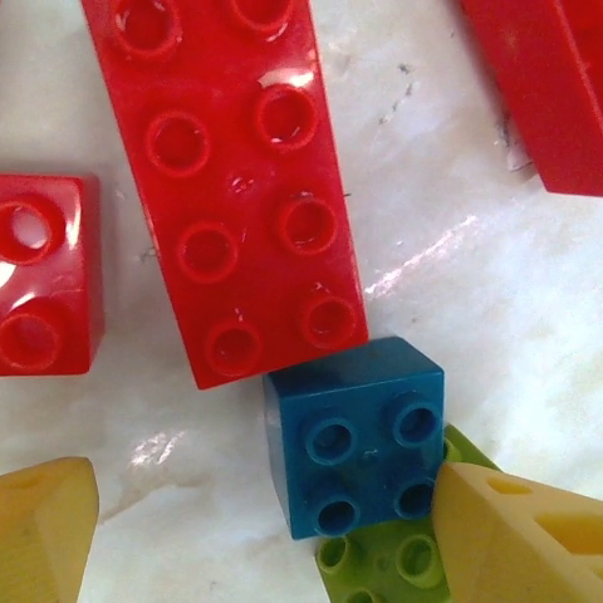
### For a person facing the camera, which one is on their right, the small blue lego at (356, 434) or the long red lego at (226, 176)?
the long red lego

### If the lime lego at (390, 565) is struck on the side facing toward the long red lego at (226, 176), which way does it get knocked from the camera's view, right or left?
right

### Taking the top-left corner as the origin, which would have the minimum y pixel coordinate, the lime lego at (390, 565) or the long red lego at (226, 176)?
the long red lego

